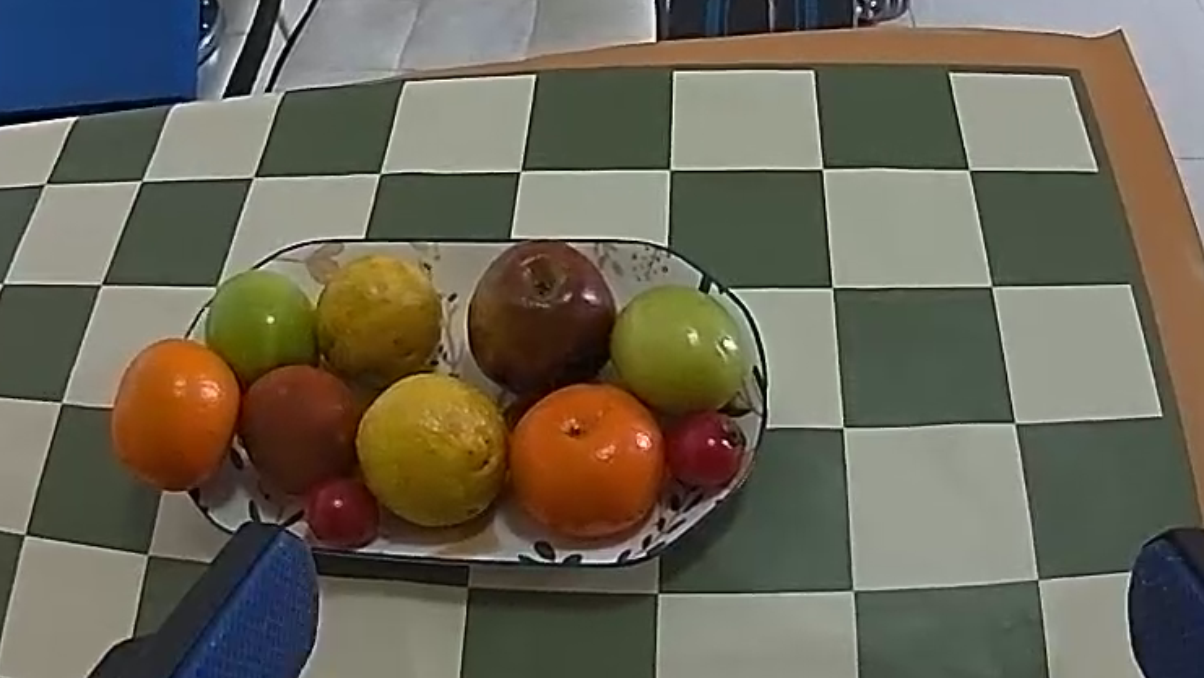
<question>In a mirror-image copy of the picture, is the brown fruit at [298, 417] farther left than the large orange at [585, 452]?</question>
<answer>no</answer>
<question>For an observer opposite the camera and looking at it, does the brown fruit at [298, 417] appear to the right of the red apple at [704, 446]?</question>
<answer>yes</answer>
